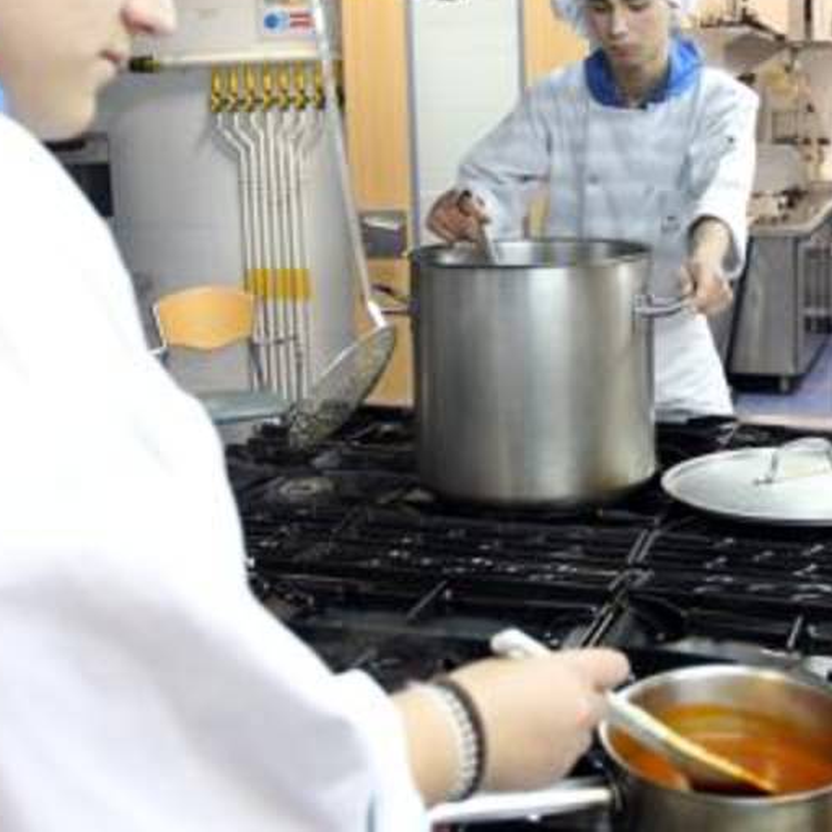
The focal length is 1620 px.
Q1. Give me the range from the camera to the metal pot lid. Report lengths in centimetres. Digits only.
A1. 209

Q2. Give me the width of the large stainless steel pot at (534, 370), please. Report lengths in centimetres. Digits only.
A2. 33

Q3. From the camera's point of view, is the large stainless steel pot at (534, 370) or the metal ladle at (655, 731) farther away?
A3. large stainless steel pot

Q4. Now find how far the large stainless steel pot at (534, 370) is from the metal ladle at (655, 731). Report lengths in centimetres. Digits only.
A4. 67

